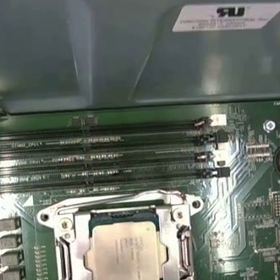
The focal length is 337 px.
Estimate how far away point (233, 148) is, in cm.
21.4
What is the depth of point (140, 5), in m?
0.091
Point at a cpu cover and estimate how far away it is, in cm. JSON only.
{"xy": [177, 251], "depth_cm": 20.6}
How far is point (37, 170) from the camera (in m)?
0.202
